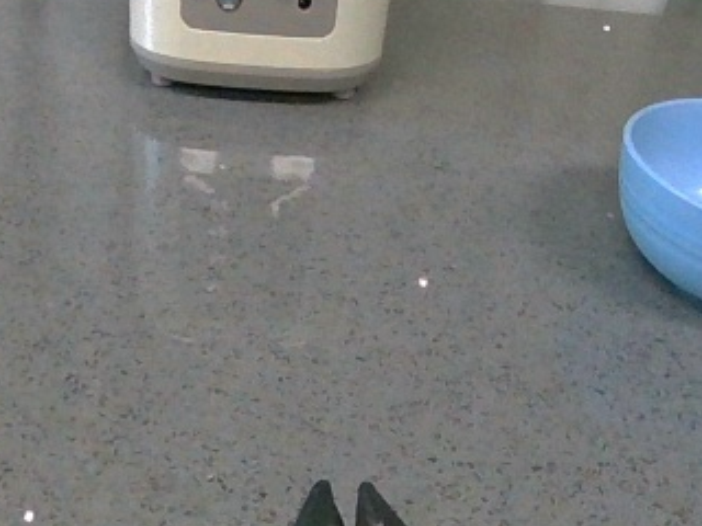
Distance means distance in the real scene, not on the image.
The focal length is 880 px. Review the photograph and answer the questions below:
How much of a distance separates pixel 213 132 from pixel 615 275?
227mm

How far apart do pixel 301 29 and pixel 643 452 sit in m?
0.298

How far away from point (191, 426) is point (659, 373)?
0.596 feet

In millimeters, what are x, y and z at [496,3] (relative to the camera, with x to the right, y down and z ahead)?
(119, -215, 765)

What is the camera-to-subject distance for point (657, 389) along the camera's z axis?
1.117ft

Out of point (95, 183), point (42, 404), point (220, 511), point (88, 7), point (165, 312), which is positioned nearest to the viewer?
point (220, 511)

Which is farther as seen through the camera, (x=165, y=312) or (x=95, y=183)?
(x=95, y=183)

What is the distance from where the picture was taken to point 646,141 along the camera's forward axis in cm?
42.5

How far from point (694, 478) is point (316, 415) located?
0.127 m

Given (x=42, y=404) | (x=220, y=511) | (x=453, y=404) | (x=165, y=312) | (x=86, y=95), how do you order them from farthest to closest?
(x=86, y=95)
(x=165, y=312)
(x=453, y=404)
(x=42, y=404)
(x=220, y=511)

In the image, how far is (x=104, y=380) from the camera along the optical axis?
1.008 feet

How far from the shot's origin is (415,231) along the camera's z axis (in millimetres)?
434

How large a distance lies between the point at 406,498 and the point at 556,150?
308 millimetres

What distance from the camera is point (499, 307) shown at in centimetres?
38.0

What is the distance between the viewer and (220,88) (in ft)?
1.777

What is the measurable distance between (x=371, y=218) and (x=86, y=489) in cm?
22.3

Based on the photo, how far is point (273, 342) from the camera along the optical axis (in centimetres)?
34.1

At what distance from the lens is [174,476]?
0.883 feet

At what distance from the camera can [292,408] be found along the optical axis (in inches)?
12.07

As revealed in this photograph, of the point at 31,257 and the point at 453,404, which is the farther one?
the point at 31,257

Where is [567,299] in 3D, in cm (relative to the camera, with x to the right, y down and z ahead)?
(9.2, 1.6, 39.2)

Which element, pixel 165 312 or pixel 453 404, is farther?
pixel 165 312

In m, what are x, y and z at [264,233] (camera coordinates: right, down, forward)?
(-0.042, -0.014, 0.416)
